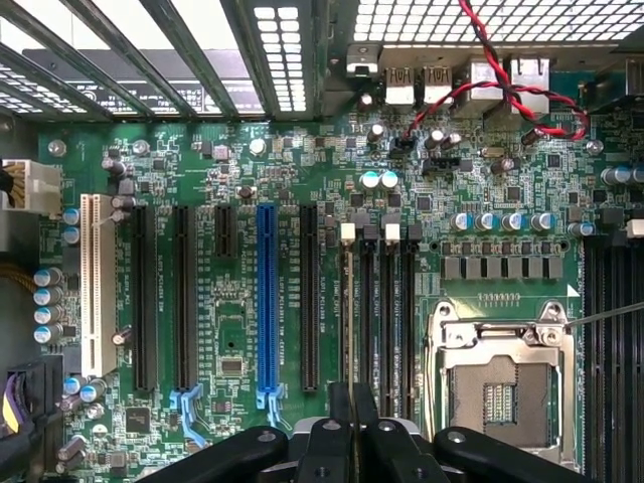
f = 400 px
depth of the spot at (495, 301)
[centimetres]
20.0 cm

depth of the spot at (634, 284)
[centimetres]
19.8 cm

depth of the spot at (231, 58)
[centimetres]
19.9 cm

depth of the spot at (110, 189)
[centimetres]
19.7 cm

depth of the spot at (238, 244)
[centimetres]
19.9 cm

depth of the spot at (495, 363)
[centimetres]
19.8 cm

